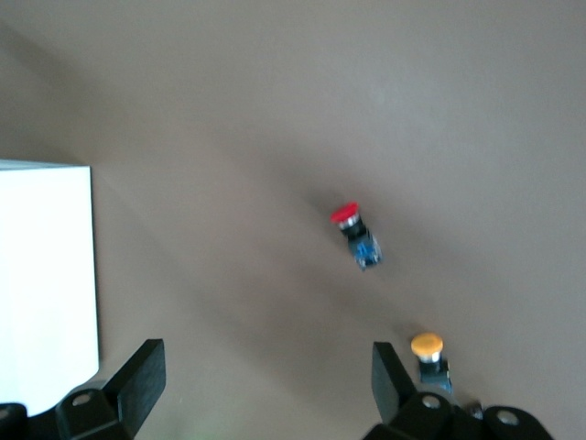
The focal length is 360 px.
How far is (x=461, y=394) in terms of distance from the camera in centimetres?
47.2

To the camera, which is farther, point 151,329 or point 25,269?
point 151,329

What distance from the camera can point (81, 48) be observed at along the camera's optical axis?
49.9 cm

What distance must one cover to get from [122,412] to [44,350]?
0.481 m

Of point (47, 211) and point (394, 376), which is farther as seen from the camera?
point (47, 211)

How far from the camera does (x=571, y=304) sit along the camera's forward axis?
41.8 centimetres

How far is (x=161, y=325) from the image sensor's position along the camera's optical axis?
0.564 m

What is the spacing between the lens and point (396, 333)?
1.561 ft

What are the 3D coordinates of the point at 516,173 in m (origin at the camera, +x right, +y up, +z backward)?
(0.255, 0.055, -0.404)

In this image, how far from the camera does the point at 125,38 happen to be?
1.575 feet

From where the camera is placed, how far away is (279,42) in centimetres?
43.6

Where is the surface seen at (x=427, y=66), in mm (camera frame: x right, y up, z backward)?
(151, 178, -404)

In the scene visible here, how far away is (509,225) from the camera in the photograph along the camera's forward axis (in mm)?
416

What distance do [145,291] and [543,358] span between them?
0.563 m

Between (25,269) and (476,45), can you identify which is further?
(25,269)

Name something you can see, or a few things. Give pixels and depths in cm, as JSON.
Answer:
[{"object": "yellow-capped button", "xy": [428, 346], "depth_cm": 44.8}]

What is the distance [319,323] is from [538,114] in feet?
1.211

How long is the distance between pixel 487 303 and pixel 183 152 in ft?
1.468
